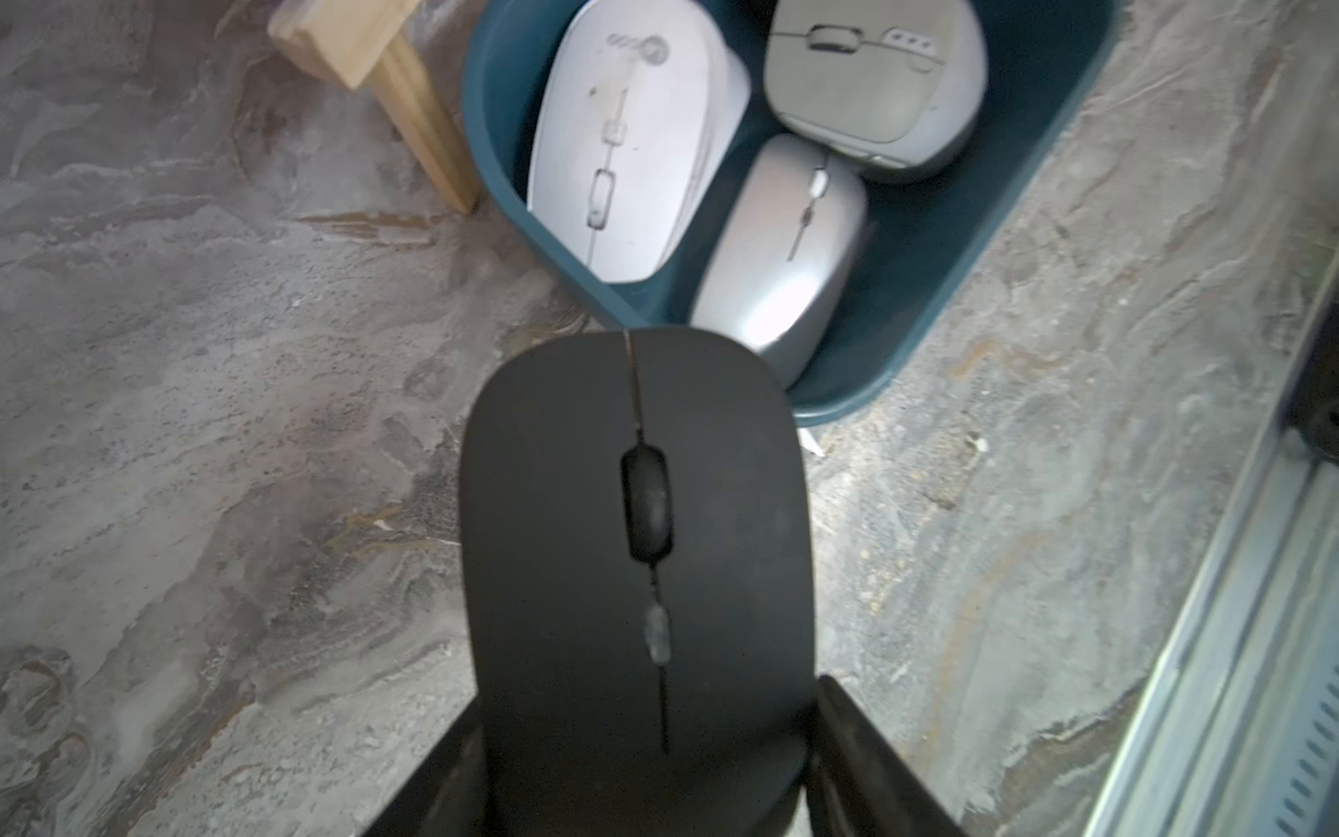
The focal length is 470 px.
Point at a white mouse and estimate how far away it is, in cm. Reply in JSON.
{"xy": [876, 68], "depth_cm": 17.4}
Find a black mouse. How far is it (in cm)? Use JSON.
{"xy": [621, 742], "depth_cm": 6.9}
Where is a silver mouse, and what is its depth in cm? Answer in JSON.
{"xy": [783, 257], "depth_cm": 18.9}
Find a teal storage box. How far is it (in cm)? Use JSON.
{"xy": [509, 44], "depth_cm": 14.3}
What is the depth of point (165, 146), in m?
0.176
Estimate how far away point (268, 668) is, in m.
0.174
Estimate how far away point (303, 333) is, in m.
0.180
